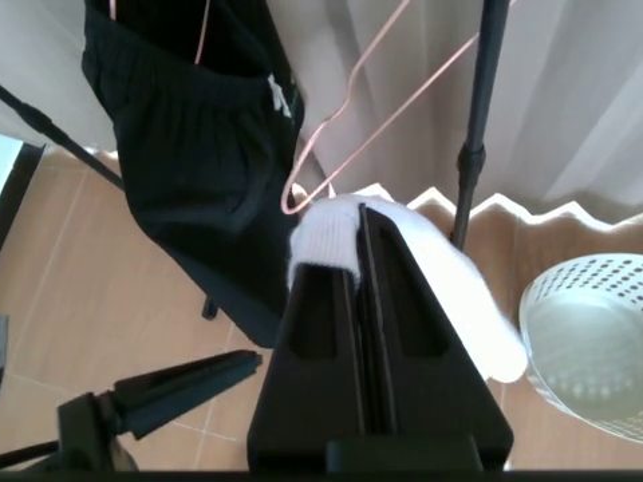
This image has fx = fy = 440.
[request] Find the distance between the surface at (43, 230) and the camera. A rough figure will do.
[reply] 172 centimeters
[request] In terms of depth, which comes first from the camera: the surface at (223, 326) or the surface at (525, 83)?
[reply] the surface at (525, 83)
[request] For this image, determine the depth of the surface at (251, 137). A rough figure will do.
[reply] 50 centimeters
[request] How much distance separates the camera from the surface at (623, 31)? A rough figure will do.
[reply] 65 centimeters
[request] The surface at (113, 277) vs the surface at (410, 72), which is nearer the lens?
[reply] the surface at (410, 72)
